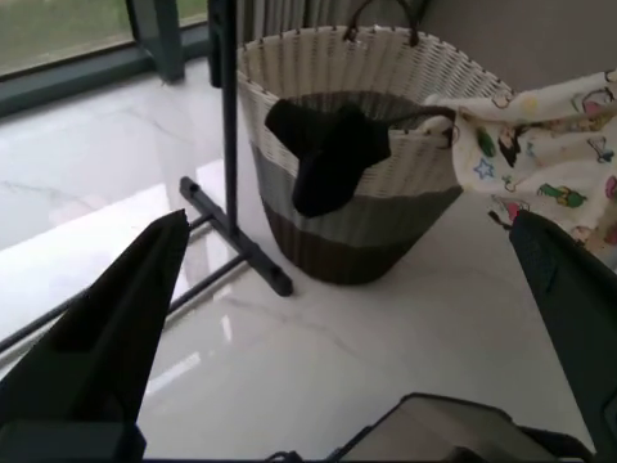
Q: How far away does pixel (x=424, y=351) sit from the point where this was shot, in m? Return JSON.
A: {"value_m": 0.933}
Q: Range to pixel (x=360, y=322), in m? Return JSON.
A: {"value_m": 0.952}
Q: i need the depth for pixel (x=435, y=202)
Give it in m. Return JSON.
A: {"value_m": 0.806}
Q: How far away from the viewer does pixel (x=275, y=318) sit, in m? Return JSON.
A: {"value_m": 0.923}
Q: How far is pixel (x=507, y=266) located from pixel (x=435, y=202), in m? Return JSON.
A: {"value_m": 0.439}
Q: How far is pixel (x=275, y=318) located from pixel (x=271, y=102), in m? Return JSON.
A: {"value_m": 0.480}
